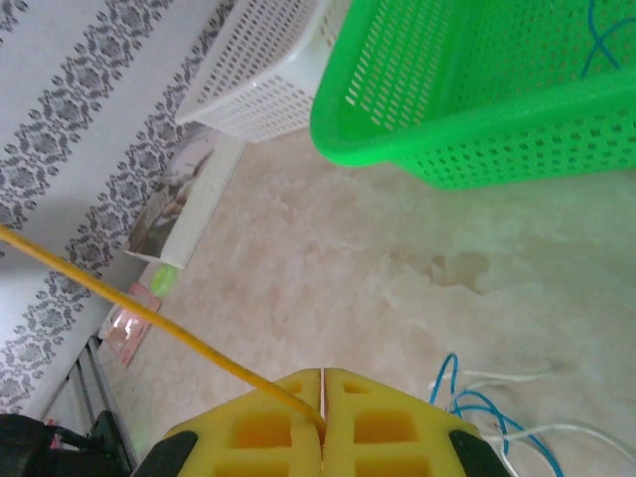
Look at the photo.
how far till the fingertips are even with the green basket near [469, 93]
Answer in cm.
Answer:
25.4 centimeters
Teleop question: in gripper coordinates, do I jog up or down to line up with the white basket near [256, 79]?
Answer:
Up
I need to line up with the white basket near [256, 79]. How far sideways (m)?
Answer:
Left by 0.054 meters
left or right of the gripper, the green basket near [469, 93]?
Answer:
Right
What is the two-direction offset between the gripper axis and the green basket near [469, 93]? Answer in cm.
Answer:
Right by 11.8 centimeters and up by 4.5 centimeters
